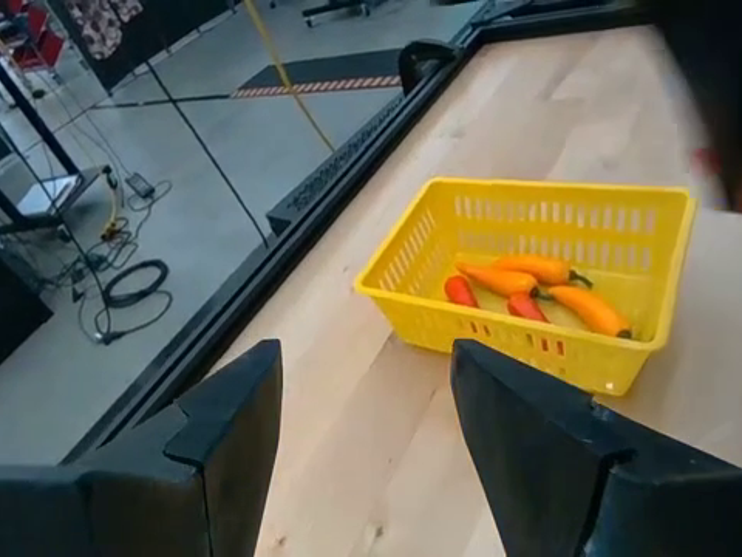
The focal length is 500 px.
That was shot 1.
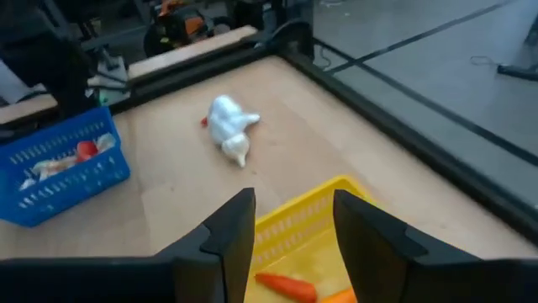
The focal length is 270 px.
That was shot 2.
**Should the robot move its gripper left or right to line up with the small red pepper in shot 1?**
Right

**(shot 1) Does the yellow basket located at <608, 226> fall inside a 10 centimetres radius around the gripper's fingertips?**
No

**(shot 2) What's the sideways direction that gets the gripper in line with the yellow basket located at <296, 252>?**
Right

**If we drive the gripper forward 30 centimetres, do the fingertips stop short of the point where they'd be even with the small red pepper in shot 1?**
No

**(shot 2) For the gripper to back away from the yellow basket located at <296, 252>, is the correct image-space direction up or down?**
Up

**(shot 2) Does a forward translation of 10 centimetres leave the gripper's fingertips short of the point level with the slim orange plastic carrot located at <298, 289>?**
No

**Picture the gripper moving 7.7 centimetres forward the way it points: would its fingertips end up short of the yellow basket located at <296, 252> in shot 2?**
Yes

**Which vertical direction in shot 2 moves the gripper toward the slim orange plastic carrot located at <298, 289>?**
Down

